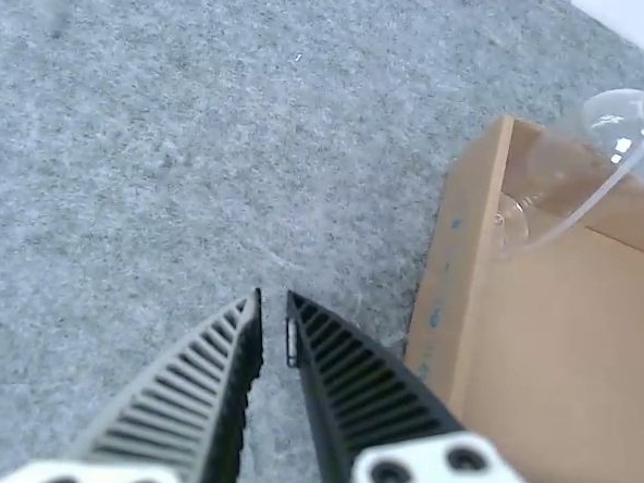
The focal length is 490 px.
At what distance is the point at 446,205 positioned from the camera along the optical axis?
0.25 m

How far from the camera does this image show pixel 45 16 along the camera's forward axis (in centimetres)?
24.9

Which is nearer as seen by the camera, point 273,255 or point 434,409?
point 434,409

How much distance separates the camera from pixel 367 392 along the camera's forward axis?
0.312 ft

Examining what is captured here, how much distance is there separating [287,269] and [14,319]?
114mm

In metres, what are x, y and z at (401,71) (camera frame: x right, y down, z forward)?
(0.048, -0.103, 0.298)

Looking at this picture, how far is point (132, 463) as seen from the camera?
0.08m

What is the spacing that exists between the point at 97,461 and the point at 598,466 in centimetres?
23.8

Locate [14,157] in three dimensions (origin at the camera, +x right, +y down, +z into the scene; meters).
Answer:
(-0.137, -0.038, 0.221)

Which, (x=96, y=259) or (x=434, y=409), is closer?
(x=434, y=409)

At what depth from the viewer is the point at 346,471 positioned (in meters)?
0.08

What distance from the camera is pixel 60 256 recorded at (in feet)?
0.69

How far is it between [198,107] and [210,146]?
0.075ft

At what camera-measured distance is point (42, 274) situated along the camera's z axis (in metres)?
0.20

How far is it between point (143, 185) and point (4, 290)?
0.07 meters

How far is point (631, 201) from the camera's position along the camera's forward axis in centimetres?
24.1

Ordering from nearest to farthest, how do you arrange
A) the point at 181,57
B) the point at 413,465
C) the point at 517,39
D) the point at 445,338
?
the point at 413,465 < the point at 445,338 < the point at 181,57 < the point at 517,39

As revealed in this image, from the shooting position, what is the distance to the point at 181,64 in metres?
0.26

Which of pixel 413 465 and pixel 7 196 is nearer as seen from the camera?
pixel 413 465

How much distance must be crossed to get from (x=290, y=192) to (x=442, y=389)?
0.401 feet

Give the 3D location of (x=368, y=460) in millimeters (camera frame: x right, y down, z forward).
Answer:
(7, 34, 75)

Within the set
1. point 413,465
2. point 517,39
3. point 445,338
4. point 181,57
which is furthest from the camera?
point 517,39

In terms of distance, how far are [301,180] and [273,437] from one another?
0.405 feet
